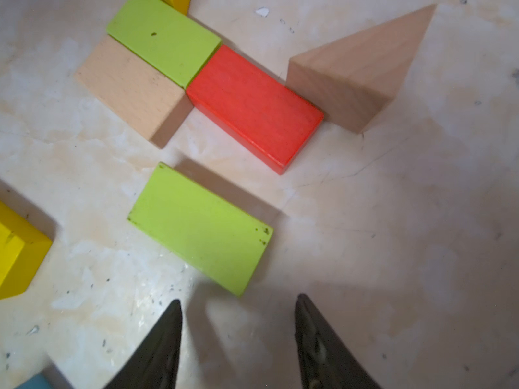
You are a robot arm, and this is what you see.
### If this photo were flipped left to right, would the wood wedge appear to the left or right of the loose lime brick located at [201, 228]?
left

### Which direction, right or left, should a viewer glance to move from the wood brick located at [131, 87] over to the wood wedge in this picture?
right

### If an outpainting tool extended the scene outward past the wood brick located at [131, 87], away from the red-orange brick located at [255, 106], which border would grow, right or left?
left

